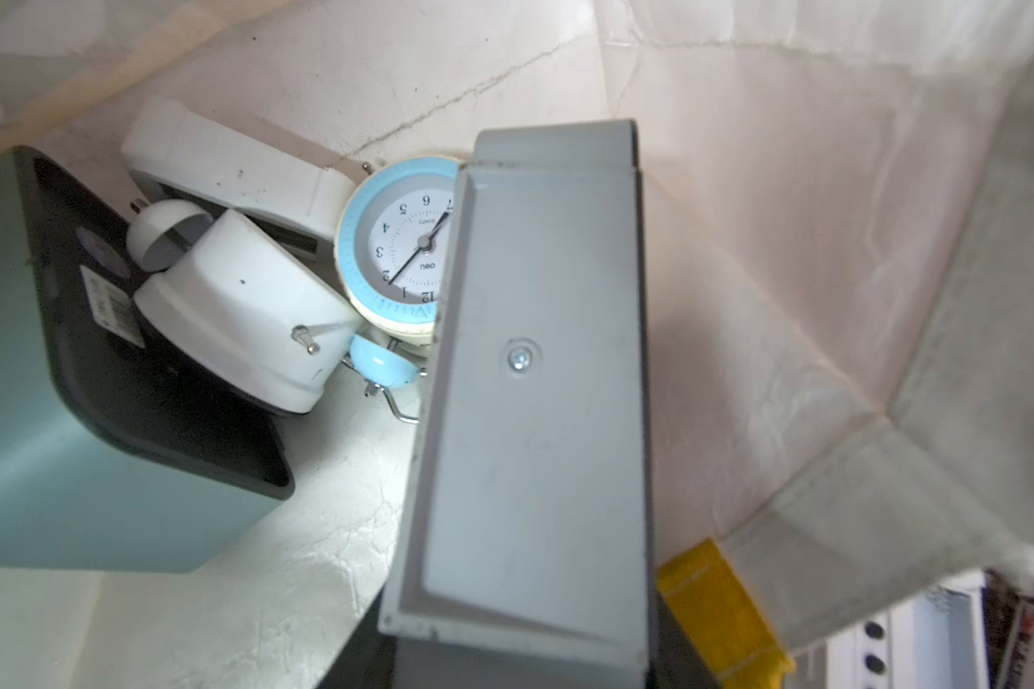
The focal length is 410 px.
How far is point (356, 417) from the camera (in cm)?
20.8
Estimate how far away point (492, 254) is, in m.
0.090
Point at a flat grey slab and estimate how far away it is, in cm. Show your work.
Location: (540, 382)
Endpoints: (512, 651), (585, 124)
Size in pixels = sqrt((585 - 512)**2 + (651 - 124)**2) = 532 px
Physical size ~ 9.9 cm
Depth = focal length * physical size / size in pixels = 410 * 9.9 / 532 = 7.6 cm
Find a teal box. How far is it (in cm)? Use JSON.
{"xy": [22, 382], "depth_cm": 10.1}
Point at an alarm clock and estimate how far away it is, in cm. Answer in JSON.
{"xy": [402, 248], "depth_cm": 19.1}
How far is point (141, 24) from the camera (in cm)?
15.7
